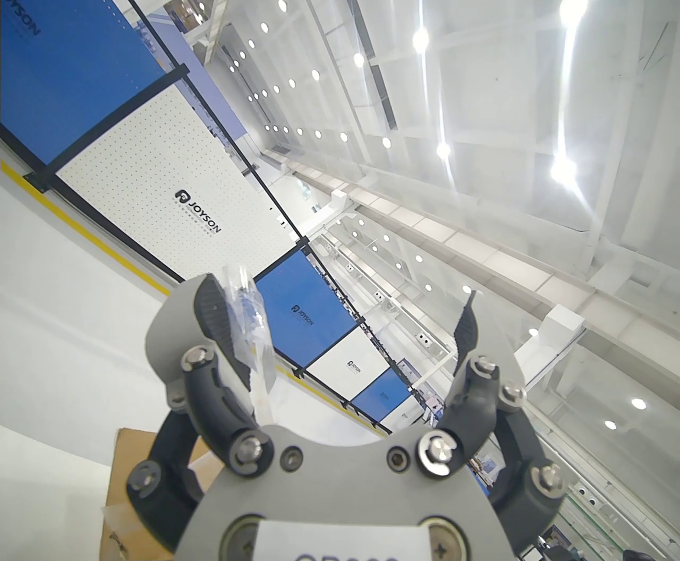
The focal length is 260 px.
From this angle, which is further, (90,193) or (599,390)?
(599,390)

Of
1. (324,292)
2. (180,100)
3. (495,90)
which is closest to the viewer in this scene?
(180,100)

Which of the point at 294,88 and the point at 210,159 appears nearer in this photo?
the point at 210,159

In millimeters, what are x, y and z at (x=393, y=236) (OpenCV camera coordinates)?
(2395, -2290, 13302)

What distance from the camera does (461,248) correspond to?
9768 millimetres

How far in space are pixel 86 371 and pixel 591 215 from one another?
9824 mm

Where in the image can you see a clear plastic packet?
(249, 329)

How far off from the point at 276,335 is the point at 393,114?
407.94 inches

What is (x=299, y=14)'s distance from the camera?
9622 millimetres

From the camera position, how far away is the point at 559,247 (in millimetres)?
7823

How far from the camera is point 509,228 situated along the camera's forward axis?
29.067 feet

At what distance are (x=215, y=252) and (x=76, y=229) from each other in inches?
34.25

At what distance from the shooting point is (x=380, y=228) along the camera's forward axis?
13.648 metres

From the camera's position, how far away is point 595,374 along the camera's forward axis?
7967mm

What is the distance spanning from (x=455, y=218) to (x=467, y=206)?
891 millimetres

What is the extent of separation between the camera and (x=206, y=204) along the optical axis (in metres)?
1.927

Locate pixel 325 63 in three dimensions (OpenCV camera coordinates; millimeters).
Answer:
(-932, -9029, 10183)

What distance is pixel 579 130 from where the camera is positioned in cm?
562.2
